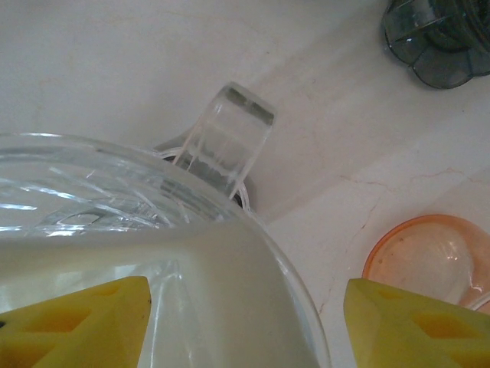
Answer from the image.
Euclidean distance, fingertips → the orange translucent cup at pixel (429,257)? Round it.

About 8 inches straight-line.

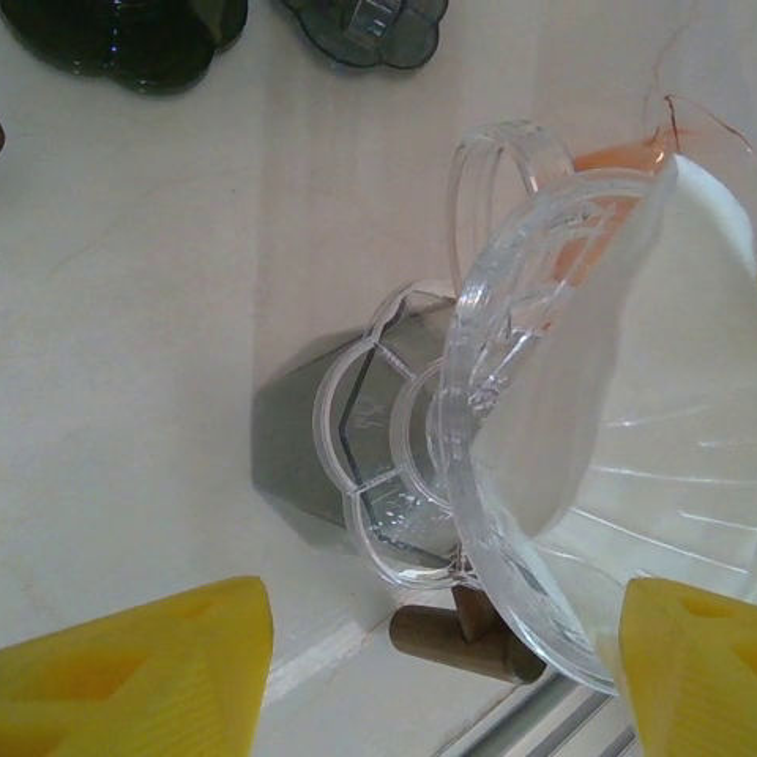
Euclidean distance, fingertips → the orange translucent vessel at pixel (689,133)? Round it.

About 16 inches straight-line.

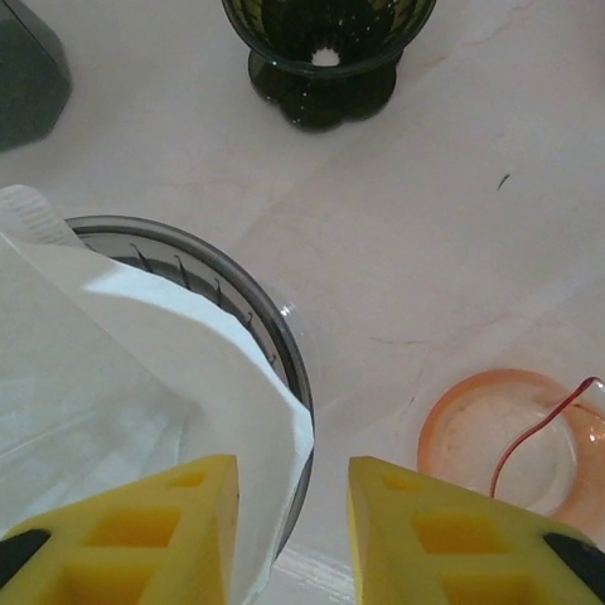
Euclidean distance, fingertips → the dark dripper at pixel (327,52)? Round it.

About 12 inches straight-line.

